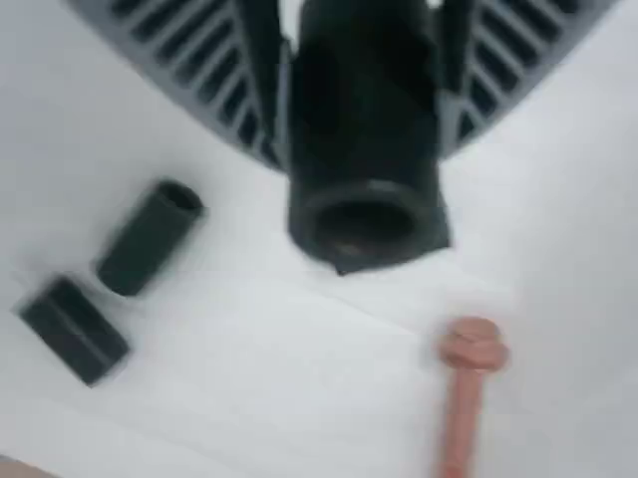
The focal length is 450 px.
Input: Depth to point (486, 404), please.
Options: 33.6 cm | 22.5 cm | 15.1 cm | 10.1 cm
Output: 22.5 cm
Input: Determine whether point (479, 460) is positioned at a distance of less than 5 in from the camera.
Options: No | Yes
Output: No
